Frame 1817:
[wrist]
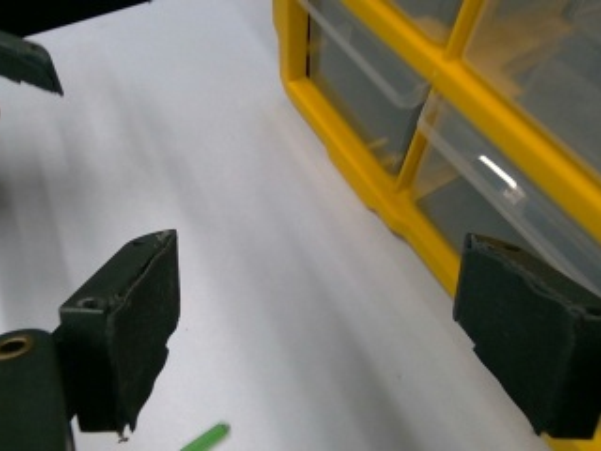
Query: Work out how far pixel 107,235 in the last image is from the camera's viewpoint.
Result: 0.265 m
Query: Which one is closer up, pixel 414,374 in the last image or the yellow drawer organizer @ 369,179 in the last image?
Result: Pixel 414,374 in the last image
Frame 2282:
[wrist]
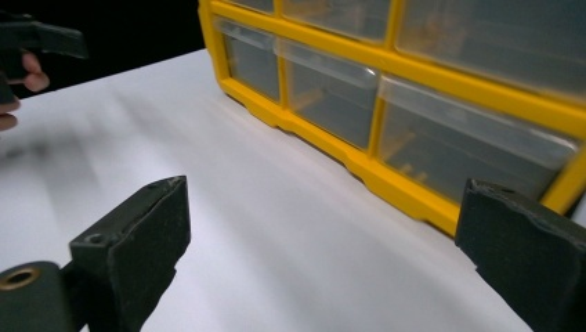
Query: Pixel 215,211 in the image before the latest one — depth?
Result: 0.276 m
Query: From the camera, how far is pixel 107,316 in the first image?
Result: 0.062 m
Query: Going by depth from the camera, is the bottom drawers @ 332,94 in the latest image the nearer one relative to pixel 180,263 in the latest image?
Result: No
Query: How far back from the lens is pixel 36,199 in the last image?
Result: 0.288 m
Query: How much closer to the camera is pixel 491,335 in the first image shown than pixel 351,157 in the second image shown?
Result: 0.186 m
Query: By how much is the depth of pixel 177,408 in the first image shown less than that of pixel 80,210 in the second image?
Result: 0.061 m
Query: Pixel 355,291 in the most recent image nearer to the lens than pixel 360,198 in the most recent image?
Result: Yes
